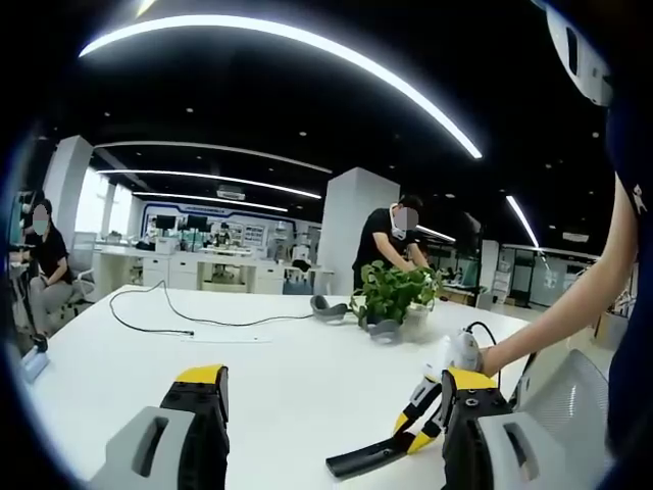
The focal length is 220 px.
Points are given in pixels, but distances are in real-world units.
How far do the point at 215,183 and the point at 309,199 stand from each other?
2426mm

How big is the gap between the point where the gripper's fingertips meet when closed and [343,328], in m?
0.709

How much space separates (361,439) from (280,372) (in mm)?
250

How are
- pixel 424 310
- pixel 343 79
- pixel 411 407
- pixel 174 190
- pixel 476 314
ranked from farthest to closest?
pixel 174 190 > pixel 343 79 > pixel 476 314 > pixel 424 310 > pixel 411 407

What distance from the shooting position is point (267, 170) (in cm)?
398.3

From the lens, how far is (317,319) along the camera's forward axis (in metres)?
0.873

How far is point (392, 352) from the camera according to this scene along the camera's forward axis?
0.619 metres

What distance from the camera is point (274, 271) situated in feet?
9.143

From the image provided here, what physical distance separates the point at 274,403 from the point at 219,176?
4951mm

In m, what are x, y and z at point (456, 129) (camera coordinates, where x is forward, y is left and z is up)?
(1.587, -1.160, 1.343)

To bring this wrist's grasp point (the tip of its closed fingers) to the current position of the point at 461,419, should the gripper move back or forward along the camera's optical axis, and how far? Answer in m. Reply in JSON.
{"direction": "back", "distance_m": 0.068}

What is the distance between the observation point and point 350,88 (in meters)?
1.532

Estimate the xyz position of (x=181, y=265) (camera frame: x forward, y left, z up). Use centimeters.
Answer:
(207.7, 189.3, -1.0)

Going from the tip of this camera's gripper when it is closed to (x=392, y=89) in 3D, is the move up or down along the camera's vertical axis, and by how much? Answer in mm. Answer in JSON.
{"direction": "up", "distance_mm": 1669}

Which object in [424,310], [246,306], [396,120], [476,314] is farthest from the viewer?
[396,120]

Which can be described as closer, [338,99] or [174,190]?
[338,99]

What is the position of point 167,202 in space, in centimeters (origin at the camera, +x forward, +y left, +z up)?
(413.8, 448.0, 163.1)

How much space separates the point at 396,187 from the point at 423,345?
137.72 inches

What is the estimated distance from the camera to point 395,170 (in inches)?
128.30

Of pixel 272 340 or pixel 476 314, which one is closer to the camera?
pixel 272 340

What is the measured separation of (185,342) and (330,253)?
3390 millimetres

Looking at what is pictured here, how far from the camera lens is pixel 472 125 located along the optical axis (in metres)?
1.560

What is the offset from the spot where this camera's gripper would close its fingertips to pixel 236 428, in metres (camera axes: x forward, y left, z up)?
(0.113, 0.159, -0.205)

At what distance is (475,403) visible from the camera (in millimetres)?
63

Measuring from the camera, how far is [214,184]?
14.151 ft

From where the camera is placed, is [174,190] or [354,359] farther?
[174,190]

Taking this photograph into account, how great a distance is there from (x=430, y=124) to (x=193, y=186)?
205.98 inches
